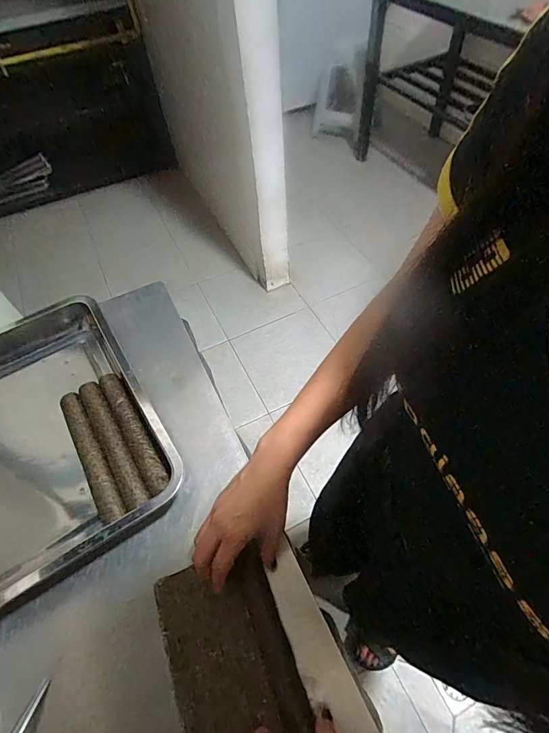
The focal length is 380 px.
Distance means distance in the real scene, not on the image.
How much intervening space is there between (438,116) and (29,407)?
7.508 feet

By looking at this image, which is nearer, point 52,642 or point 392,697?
point 52,642

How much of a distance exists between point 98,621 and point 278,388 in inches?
43.29

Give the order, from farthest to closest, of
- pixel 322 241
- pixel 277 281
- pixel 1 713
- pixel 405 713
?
pixel 322 241 > pixel 277 281 > pixel 405 713 > pixel 1 713

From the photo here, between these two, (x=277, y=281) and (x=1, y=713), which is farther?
(x=277, y=281)

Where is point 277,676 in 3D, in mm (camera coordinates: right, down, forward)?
(3, 304, 377)

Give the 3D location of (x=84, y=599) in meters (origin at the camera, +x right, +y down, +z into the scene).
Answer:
(-0.207, 0.253, 0.418)

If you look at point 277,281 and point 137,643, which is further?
point 277,281

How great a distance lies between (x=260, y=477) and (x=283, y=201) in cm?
132.1

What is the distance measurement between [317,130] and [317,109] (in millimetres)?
150

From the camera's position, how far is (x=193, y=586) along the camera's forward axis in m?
0.420

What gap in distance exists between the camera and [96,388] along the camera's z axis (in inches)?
21.38

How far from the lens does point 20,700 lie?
1.228ft

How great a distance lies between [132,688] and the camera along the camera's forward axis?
14.94 inches

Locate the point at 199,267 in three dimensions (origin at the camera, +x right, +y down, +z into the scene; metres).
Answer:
(-0.371, -0.494, 1.895)

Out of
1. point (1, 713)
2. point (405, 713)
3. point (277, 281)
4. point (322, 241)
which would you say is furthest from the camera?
point (322, 241)

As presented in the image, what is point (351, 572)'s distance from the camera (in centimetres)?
102.9

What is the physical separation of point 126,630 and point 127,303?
476 mm

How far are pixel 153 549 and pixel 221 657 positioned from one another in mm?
132

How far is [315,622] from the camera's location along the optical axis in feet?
1.309

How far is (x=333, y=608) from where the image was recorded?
1050 mm

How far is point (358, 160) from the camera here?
6.902 ft

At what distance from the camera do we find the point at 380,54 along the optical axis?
184.4 cm
